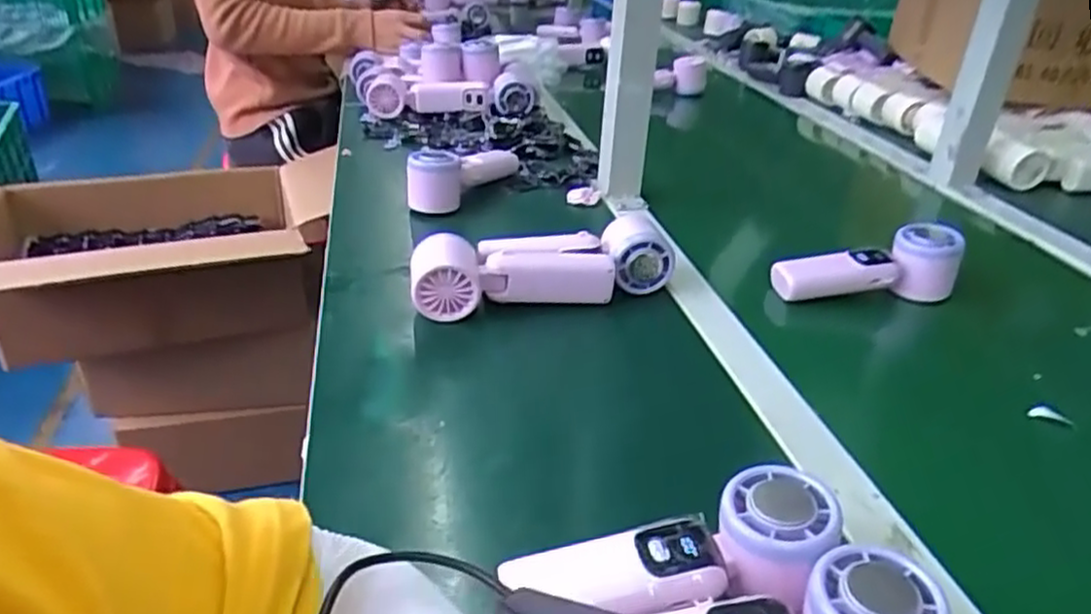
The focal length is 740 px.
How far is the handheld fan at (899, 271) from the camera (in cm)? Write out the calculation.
Edges: (770, 266), (960, 267)
Real size ≈ 16.9 cm
Size in pixels = √((960 - 770)² + (267 - 266)²) = 190 px
Depth = focal length · real size / size in pixels = 740 · 16.9 / 190 = 65.8 cm
